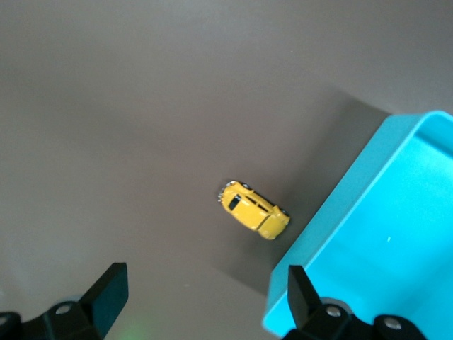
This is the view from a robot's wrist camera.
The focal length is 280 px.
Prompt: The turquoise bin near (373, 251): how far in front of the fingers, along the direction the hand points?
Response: about 237 mm

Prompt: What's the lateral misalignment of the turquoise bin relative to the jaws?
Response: right: 233 mm

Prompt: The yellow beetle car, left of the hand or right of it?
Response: right

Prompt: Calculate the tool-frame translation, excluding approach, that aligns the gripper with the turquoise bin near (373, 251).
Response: right: 233 mm, then down: 90 mm

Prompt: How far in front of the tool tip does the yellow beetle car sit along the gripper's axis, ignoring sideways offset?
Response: about 220 mm

